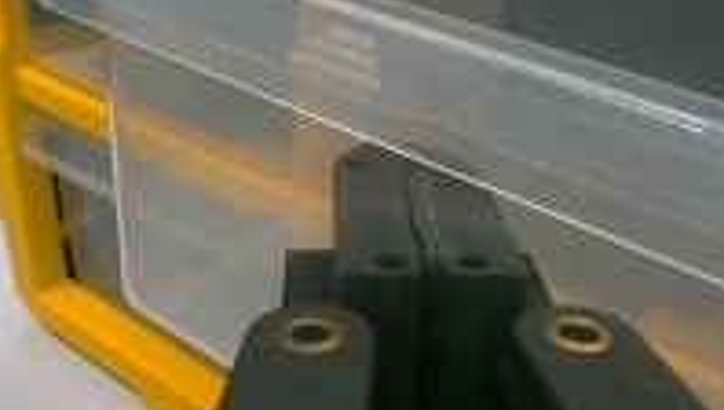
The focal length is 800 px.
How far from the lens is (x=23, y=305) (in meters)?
0.319

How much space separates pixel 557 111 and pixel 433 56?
0.67 inches

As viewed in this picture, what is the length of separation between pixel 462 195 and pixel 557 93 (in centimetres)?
2.0

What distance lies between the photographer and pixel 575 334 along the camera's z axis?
0.079m

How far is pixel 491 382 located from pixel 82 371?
26.3 centimetres

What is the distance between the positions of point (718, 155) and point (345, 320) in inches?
1.65

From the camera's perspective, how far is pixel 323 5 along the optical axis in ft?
0.352

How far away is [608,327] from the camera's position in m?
0.078

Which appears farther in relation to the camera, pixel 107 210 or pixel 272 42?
pixel 107 210

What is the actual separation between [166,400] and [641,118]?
0.235 meters

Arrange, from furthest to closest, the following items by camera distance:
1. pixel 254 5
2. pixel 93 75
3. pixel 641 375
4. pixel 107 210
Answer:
pixel 107 210 → pixel 93 75 → pixel 254 5 → pixel 641 375

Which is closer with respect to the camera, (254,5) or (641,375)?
(641,375)

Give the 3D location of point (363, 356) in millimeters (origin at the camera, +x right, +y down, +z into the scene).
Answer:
(0, 14, 73)

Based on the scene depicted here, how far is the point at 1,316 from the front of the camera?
334 mm

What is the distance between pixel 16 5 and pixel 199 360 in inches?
5.39

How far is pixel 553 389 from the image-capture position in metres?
0.068

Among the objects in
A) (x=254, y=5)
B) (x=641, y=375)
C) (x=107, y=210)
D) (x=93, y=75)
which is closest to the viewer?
(x=641, y=375)

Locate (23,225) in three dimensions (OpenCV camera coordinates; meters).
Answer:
(-0.127, 0.007, 0.293)

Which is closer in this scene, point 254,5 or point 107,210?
point 254,5

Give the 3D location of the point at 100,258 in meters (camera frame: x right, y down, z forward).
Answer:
(-0.098, 0.020, 0.295)

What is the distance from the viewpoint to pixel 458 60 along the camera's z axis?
3.80 inches

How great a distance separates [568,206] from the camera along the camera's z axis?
95 mm

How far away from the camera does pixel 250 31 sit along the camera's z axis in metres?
0.120
